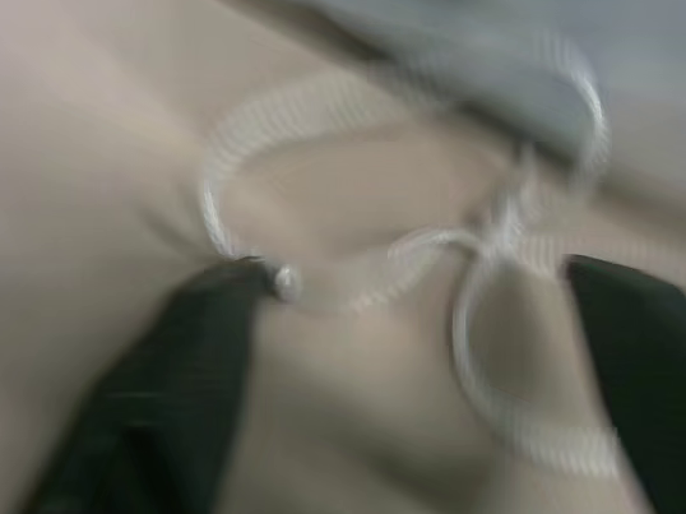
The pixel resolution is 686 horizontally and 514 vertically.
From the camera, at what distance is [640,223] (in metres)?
0.13

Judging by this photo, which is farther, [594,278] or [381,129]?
[381,129]

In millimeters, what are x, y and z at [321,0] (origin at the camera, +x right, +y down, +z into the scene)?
(-6, -77, 148)

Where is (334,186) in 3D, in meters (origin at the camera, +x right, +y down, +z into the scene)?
(-0.002, -0.017, 0.119)

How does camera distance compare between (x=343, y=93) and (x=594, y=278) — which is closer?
(x=594, y=278)

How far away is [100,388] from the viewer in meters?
0.06

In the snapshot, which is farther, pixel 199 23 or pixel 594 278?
pixel 199 23

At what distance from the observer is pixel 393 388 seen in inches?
3.82

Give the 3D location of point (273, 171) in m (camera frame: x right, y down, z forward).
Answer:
(-0.016, -0.020, 0.117)

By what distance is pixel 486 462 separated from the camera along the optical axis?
0.09 metres

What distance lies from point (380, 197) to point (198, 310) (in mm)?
59

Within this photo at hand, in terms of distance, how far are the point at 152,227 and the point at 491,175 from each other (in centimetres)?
8.2

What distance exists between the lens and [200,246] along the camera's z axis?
0.10 m

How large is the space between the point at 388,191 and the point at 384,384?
0.153 ft

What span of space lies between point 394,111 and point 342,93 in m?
0.01

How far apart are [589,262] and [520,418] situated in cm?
3.4

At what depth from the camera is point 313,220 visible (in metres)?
0.11

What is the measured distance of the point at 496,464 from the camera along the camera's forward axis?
3.66 inches

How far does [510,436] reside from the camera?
9.6 centimetres

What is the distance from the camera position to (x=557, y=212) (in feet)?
0.41
